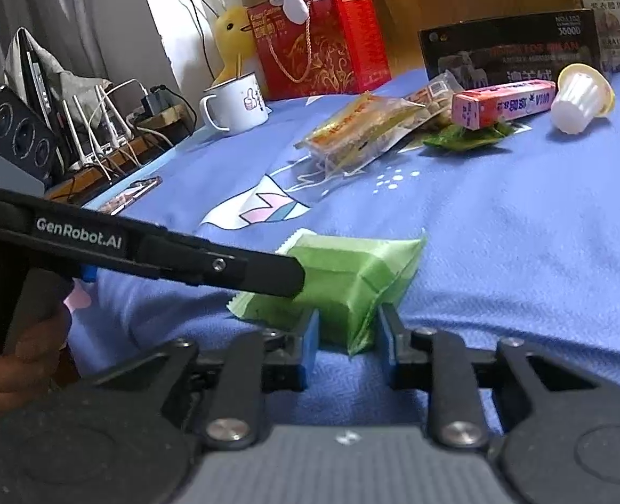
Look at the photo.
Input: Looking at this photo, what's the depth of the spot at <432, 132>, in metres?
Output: 0.307 metres
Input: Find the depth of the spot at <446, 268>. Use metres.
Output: 0.172 metres
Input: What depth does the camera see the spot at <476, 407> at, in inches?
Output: 2.5 inches
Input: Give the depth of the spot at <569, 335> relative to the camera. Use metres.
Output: 0.115 metres
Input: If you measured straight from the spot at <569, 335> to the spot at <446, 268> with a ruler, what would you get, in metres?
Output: 0.068 metres
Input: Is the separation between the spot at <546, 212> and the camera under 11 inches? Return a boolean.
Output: true
